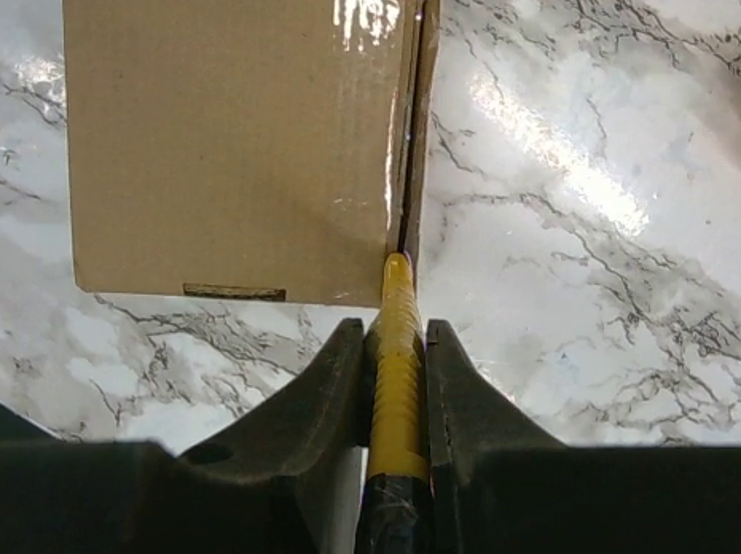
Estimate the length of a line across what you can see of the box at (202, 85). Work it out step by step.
Actual span: about 9.8 cm
Endpoints: (67, 85), (427, 85)
Span in the image = 427 - 67 = 360 px
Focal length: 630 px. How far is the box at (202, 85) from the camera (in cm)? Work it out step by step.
Distance from the camera = focal length * actual span / span in the image = 630 * 9.8 / 360 = 17.1 cm
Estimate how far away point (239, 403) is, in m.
0.255
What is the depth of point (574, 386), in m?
0.267
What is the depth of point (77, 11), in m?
0.162
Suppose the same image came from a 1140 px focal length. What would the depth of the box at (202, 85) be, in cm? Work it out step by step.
Distance from the camera = focal length * actual span / span in the image = 1140 * 9.8 / 360 = 31.0 cm
